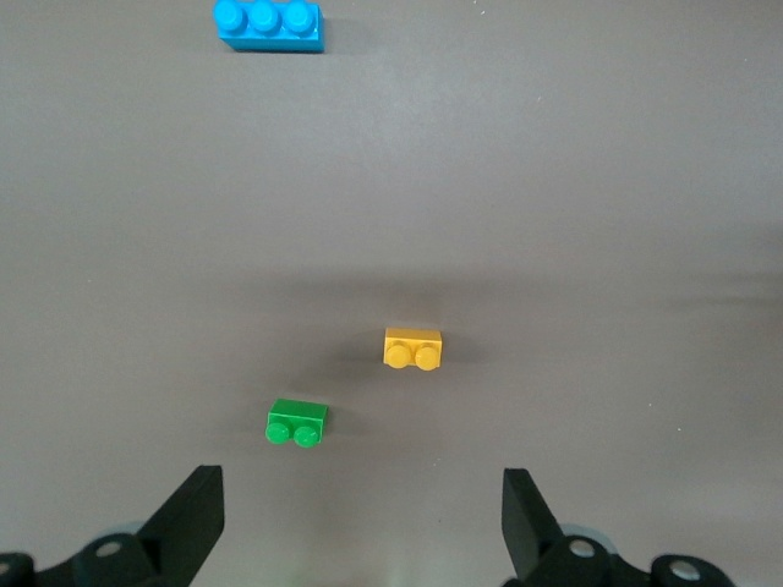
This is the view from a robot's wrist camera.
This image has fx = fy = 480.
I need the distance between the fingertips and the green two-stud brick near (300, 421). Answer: It measures 39.2 centimetres.
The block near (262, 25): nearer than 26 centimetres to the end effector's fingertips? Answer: No
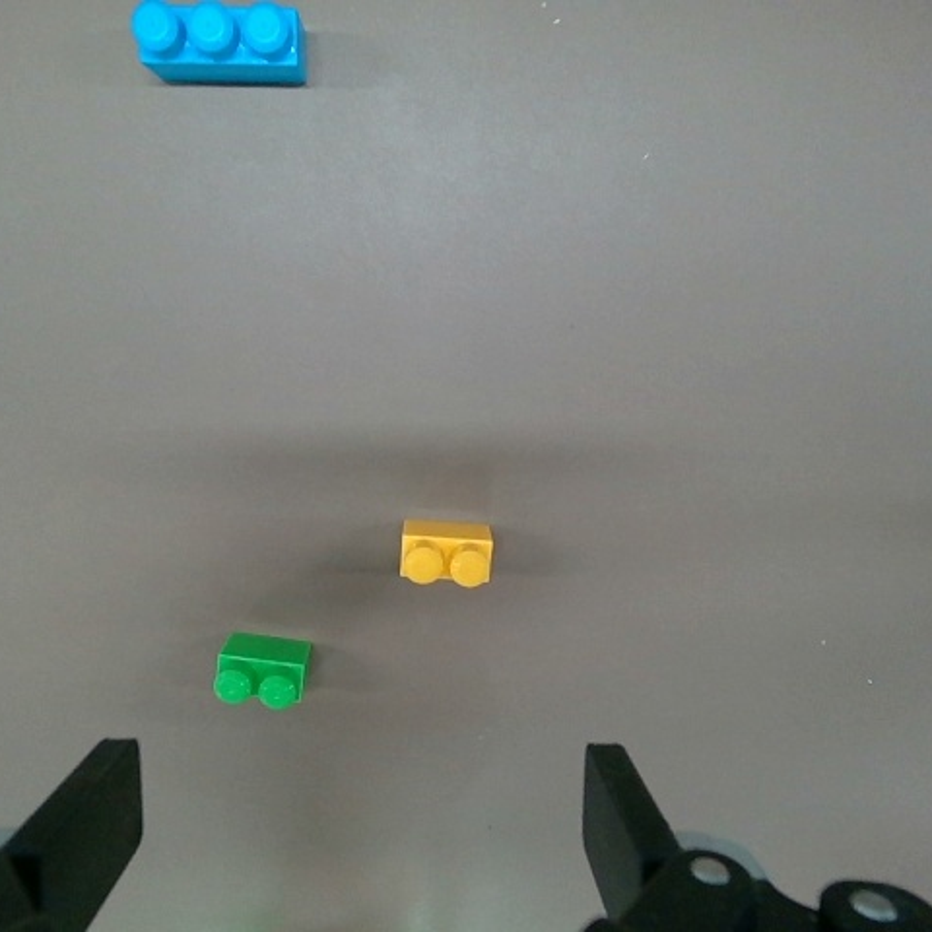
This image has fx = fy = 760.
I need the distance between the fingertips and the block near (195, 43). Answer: It measures 43.5 centimetres.
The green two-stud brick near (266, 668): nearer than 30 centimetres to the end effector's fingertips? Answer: No
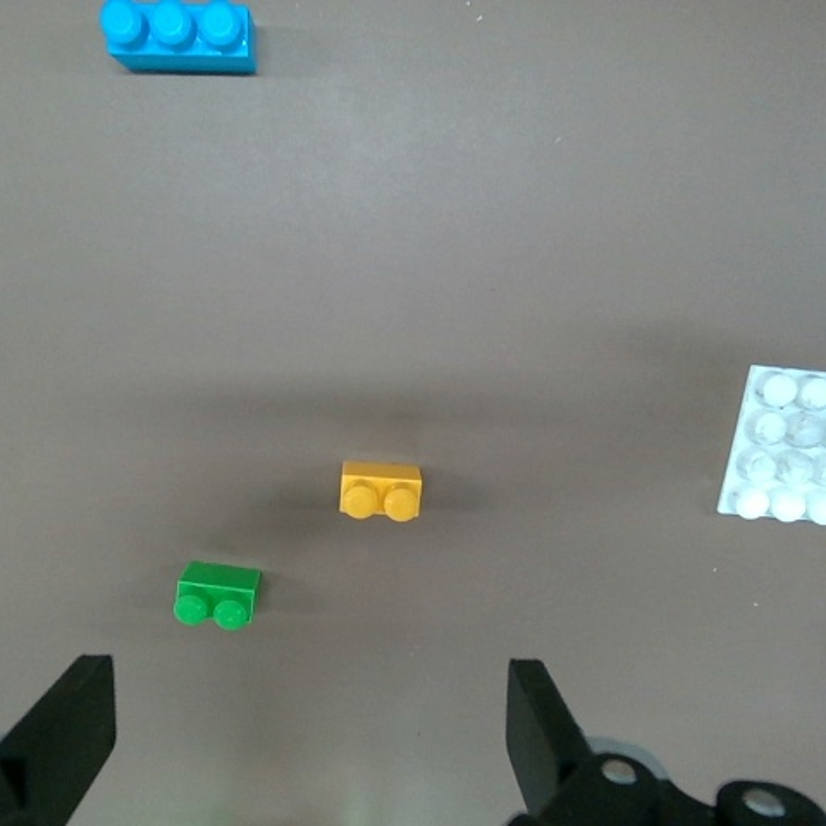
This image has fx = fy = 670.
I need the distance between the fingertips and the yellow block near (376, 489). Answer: It measures 35.1 centimetres.
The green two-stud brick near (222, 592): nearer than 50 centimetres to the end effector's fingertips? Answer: Yes
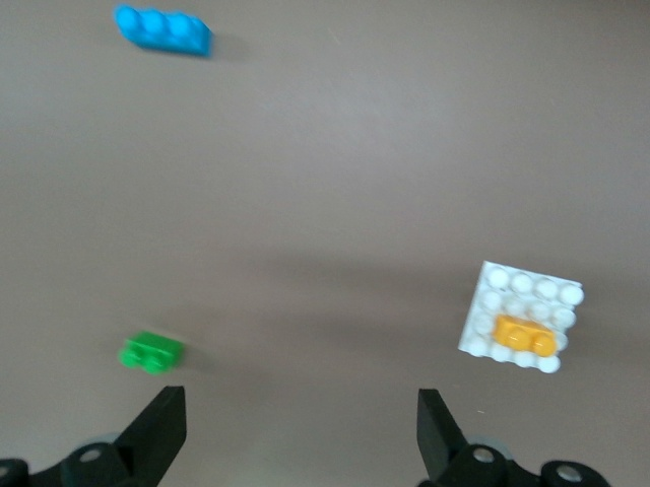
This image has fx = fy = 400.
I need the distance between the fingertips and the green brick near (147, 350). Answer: It measures 44.2 centimetres.
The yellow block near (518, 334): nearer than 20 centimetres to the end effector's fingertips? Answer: No
